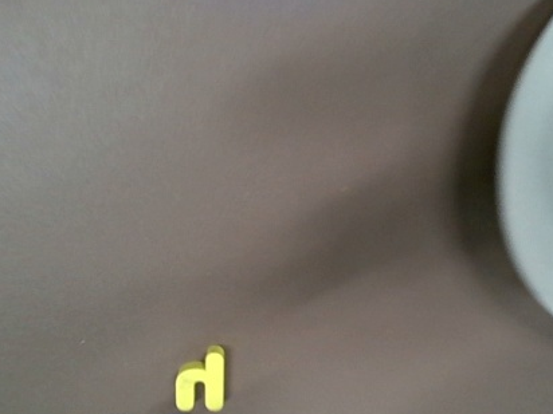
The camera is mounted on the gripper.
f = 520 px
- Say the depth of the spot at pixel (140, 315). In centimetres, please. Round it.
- The spot at pixel (140, 315) sits about 25 centimeters away.
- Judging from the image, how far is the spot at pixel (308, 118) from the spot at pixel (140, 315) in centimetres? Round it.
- Best guess: 12 centimeters.
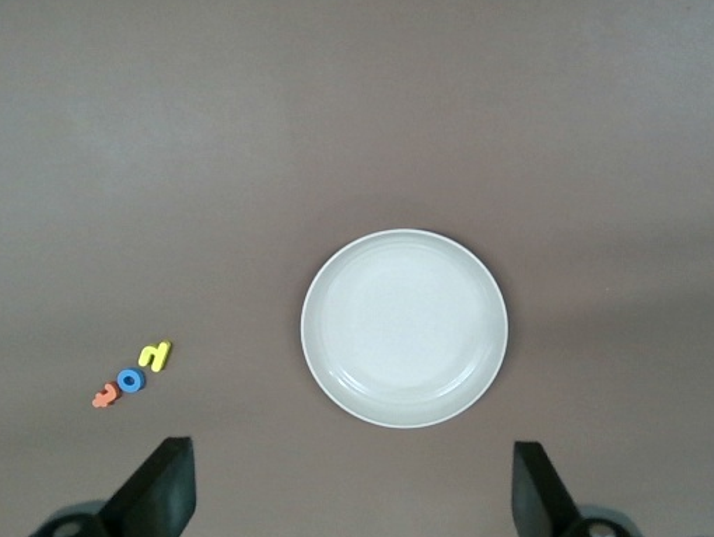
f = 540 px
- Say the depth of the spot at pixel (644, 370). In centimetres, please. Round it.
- The spot at pixel (644, 370) sits about 52 centimeters away.
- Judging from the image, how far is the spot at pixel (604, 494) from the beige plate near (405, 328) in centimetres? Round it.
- Best guess: 28 centimeters.
